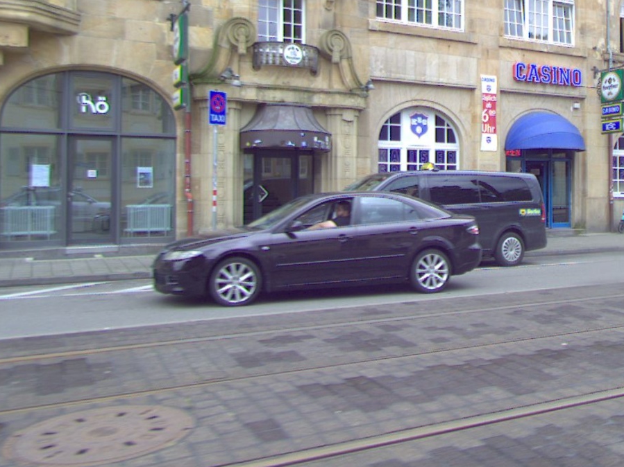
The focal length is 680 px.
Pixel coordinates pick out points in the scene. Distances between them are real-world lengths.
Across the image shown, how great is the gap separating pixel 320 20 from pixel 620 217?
1104 cm

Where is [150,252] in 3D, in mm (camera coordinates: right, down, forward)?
(-3125, 337, 14420)

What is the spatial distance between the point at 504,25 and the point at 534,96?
2200 millimetres

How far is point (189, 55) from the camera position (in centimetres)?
1573

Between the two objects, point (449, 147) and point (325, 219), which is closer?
point (325, 219)

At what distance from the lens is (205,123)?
15610mm

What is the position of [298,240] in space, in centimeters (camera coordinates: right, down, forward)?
(-15, 7, 890)

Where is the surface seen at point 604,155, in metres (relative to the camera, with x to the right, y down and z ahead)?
(9.11, -2.29, 20.12)

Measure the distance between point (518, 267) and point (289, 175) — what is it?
7183mm

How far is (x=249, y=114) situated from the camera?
16042mm

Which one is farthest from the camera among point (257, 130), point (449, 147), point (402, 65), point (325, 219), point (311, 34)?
point (449, 147)

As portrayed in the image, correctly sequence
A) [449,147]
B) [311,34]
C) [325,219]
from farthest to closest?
[449,147] > [311,34] > [325,219]

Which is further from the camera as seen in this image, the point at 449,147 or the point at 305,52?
the point at 449,147

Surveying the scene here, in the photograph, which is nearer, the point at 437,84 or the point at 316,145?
the point at 316,145

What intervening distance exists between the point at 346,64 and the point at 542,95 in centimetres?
669

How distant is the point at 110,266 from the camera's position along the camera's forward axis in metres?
12.6

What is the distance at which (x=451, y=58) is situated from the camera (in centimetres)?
1806

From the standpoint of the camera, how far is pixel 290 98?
1579 cm

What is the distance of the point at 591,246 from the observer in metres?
16.4

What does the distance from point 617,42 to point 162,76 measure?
15.9 m

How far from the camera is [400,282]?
9984 mm

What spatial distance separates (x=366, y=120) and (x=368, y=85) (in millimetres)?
892

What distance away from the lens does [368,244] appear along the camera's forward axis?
9296 millimetres
